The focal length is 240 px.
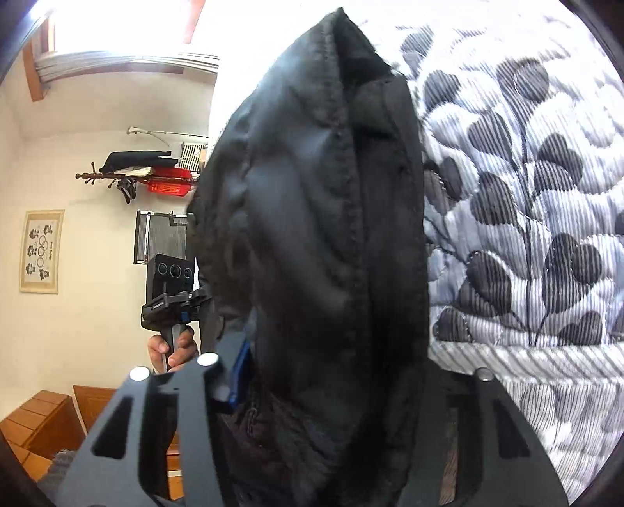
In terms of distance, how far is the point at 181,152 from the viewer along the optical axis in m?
2.112

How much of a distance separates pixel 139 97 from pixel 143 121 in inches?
14.20

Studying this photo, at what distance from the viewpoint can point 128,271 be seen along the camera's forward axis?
1.828 metres

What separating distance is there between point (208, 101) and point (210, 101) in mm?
17

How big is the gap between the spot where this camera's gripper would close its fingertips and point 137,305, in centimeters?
247.5

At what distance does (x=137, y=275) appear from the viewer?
6.161 feet

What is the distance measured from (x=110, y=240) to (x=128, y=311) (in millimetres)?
733

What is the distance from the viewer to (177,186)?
2.042 metres

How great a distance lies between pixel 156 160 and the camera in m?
1.709

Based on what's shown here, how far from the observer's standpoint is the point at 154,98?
1657 mm

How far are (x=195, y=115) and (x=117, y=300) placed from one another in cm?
212.7

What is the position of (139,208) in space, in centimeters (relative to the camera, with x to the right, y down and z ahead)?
(-176.8, -47.4, 193.9)

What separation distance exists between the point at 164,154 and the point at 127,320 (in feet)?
5.333

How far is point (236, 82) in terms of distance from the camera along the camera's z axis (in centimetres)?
60.1

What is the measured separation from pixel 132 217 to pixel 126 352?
136.3 centimetres

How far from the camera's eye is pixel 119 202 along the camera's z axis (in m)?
1.791

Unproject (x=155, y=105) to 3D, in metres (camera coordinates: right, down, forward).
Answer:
(-1.675, -1.592, 1.748)

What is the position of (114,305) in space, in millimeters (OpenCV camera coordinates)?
(-1931, 493, 1694)

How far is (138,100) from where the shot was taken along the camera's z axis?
1586 mm
